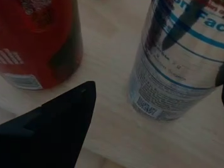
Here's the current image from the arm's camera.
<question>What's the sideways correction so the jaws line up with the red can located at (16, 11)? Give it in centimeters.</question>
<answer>left: 6.2</answer>
